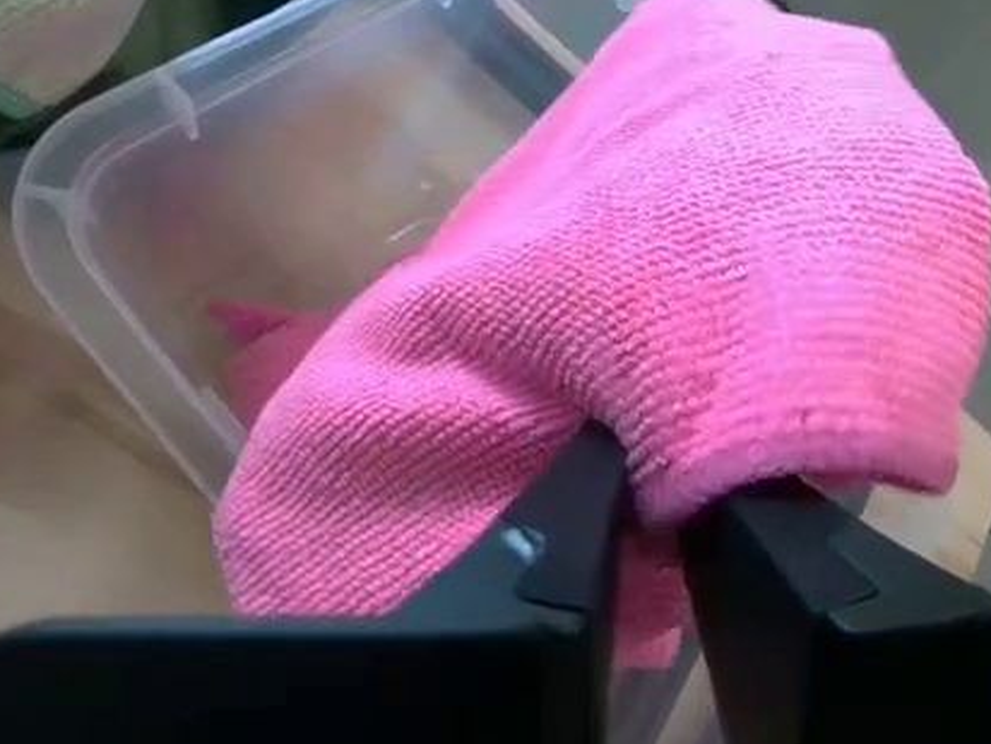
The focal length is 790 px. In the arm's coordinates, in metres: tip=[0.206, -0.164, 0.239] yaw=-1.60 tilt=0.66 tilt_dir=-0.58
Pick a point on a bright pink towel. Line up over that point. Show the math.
Bright pink towel: at (643, 280)
Going straight down, the gripper lands at: (667, 458)
Gap right in the image ≈ -0.010 m
Gap up in the image ≈ 0.022 m
Image right, in the arm's axes = (cos(yaw), sin(yaw)) = (cos(-1.60), sin(-1.60)) = (-0.029, -1.000)
Image up, in the arm's axes = (-sin(yaw), cos(yaw)) = (1.000, -0.029)
Move = gap right × image right + gap up × image up = -0.010 × (-0.029, -1.000) + 0.022 × (1.000, -0.029) = (0.022, 0.009) m
New position = tip + move = (0.206, -0.164) + (0.022, 0.009) = (0.228, -0.155) m
Length of the move = √(0.022² + 0.009²) = 0.024 m
Lined up before the move (within 0.02 m)? 0.024 ≥ 0.02, so no
